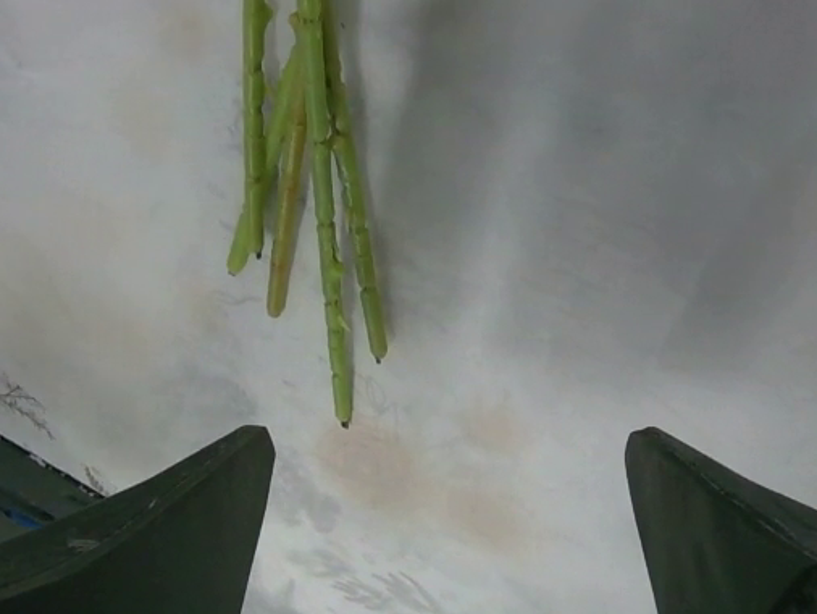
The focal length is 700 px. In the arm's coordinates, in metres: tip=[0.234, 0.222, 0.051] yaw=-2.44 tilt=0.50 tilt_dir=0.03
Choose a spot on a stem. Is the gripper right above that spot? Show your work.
Stem: pixel (318, 160)
Where the gripper would land: (518, 337)
Offset right in the image ≈ -0.053 m
Offset up in the image ≈ 0.042 m
Image right, in the arm's axes = (cos(yaw), sin(yaw)) = (cos(-2.44), sin(-2.44)) = (-0.764, -0.645)
Image up, in the arm's axes = (-sin(yaw), cos(yaw)) = (0.645, -0.764)
Move = offset right · image right + offset up · image up = -0.053 · (-0.764, -0.645) + 0.042 · (0.645, -0.764) = (0.068, 0.002) m
Target = tip + move = (0.234, 0.222) + (0.068, 0.002) = (0.302, 0.224) m
Distance to move = √(0.068² + 0.002²) = 0.068 m
Lined up (within 0.02 m)? 0.068 ≥ 0.02, so no
